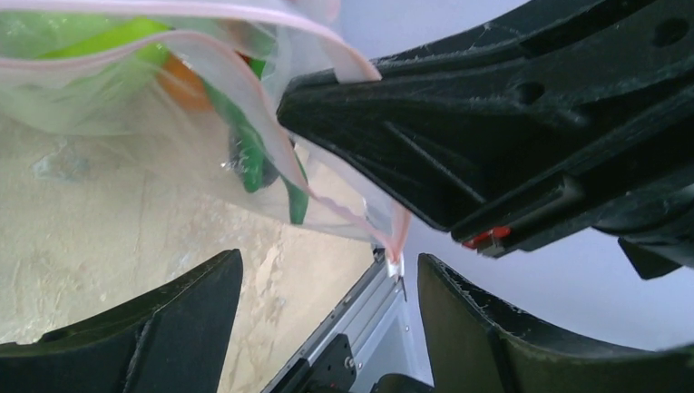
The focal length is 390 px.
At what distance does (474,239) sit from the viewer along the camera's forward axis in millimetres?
154

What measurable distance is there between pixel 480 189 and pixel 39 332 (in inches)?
9.86

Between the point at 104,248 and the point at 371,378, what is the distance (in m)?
0.418

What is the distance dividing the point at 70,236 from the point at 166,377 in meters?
0.199

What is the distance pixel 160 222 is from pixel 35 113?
0.104 metres

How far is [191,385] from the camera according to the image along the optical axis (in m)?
0.100

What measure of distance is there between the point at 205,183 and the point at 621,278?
1.687ft

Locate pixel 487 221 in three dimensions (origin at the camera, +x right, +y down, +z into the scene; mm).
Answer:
(52, 9, 145)

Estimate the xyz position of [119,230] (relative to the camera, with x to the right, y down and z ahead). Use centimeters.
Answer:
(-15.4, 2.3, 26.3)

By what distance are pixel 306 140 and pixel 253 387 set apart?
29.5cm

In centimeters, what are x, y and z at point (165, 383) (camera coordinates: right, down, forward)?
(-4.0, 4.1, 8.6)

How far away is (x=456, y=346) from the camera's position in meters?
0.093

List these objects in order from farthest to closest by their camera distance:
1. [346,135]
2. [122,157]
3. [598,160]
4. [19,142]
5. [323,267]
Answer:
[323,267] > [122,157] > [19,142] > [346,135] > [598,160]

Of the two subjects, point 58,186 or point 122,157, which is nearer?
point 58,186

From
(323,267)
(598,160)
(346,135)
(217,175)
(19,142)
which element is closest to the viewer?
(598,160)

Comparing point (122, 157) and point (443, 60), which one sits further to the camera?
point (122, 157)

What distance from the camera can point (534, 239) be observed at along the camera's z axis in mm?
141

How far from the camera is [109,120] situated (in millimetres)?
252

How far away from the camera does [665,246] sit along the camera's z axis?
0.160 metres

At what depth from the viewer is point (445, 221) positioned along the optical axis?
0.155m

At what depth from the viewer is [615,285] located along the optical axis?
1.655 ft

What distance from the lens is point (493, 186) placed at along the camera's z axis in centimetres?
14.2
